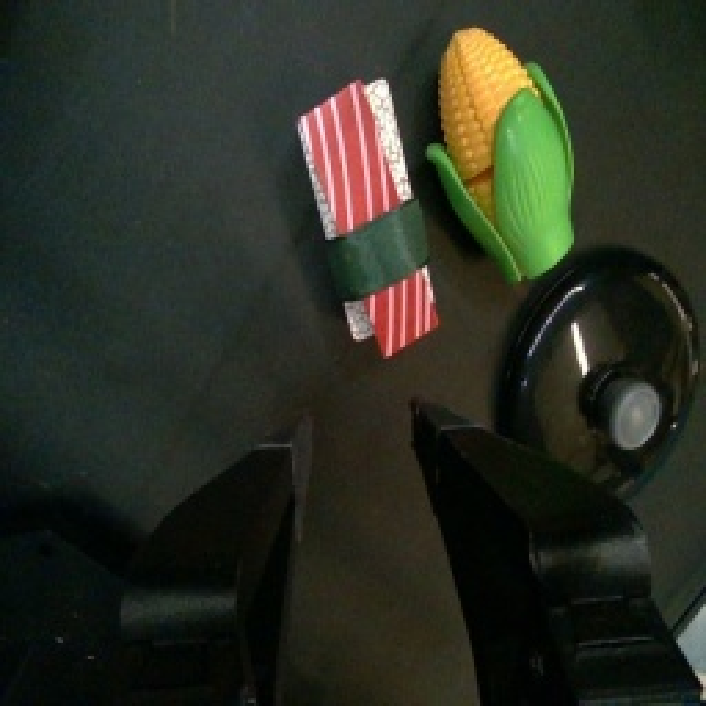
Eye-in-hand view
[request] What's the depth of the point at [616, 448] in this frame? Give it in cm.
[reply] ~22.4 centimetres
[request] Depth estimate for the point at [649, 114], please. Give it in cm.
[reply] ~19.9 centimetres
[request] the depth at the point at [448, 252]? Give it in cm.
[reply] ~20.0 centimetres
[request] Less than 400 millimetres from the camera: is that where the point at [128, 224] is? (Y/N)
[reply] Y
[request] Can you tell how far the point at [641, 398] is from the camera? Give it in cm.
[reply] ~20.6 centimetres
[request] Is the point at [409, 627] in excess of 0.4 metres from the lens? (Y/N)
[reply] N
